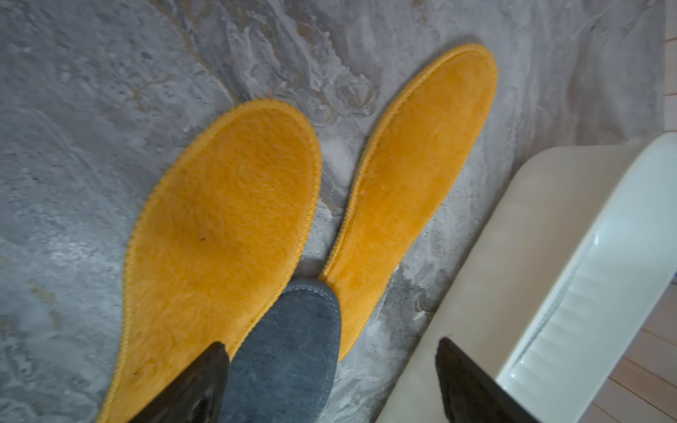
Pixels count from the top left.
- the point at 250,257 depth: 0.130 m
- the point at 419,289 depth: 0.206 m
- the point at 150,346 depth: 0.123 m
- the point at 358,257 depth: 0.158 m
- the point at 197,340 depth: 0.130 m
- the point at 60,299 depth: 0.109 m
